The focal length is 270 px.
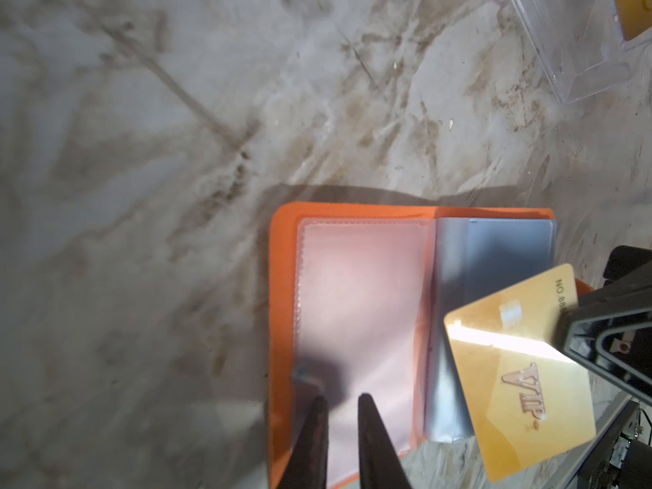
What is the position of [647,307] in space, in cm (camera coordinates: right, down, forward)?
(12.3, 2.2, 9.6)

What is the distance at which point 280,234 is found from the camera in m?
0.08

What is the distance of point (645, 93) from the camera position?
0.833 ft

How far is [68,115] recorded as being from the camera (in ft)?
0.20

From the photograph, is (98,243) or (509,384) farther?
(509,384)

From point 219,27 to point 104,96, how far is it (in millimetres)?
32

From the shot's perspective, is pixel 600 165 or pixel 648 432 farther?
pixel 648 432

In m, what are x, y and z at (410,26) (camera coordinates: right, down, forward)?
(0.032, -0.076, 0.104)

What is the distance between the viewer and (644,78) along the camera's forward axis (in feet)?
0.81

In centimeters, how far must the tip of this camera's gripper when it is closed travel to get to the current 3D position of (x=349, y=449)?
2.0

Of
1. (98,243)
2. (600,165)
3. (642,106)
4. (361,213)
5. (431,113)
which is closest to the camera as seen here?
(98,243)

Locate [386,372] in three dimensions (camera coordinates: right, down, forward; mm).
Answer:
(24, 47, 104)

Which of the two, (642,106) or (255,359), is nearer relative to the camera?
(255,359)

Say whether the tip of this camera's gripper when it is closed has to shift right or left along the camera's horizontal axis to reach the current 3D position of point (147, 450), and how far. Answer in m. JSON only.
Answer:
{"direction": "left", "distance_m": 0.052}

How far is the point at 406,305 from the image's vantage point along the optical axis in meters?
0.11

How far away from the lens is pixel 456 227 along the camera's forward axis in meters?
0.11

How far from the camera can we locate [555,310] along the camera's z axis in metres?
0.11

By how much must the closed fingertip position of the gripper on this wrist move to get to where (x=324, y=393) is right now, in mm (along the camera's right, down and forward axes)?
(-5, -7, 1)

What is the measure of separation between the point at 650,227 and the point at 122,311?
20.73 inches

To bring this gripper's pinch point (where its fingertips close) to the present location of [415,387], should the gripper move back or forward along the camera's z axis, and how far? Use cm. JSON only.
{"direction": "forward", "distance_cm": 2.2}

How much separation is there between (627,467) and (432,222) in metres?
0.44

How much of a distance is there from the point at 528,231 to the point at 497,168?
0.04m

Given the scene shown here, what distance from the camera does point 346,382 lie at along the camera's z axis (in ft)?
0.32

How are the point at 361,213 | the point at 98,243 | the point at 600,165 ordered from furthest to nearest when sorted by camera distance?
the point at 600,165, the point at 361,213, the point at 98,243

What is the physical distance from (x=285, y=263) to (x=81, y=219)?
0.152 feet

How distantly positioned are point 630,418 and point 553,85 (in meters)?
0.44

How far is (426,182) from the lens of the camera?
0.12 meters
